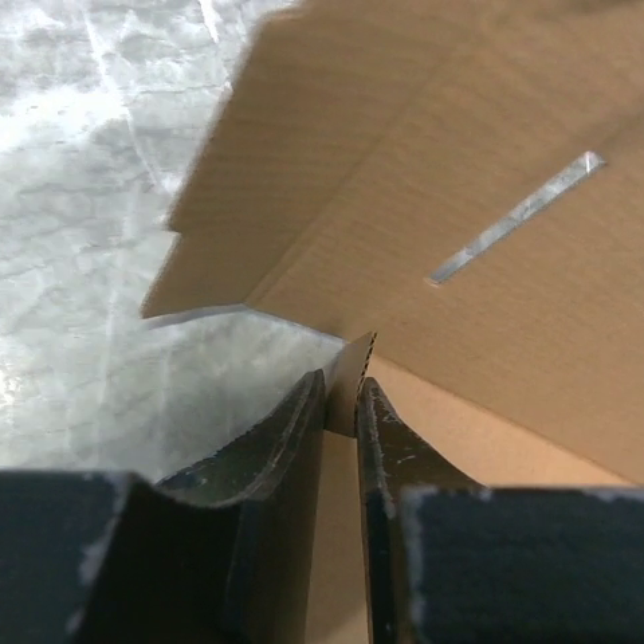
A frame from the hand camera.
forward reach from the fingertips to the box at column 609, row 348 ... 0.007 metres
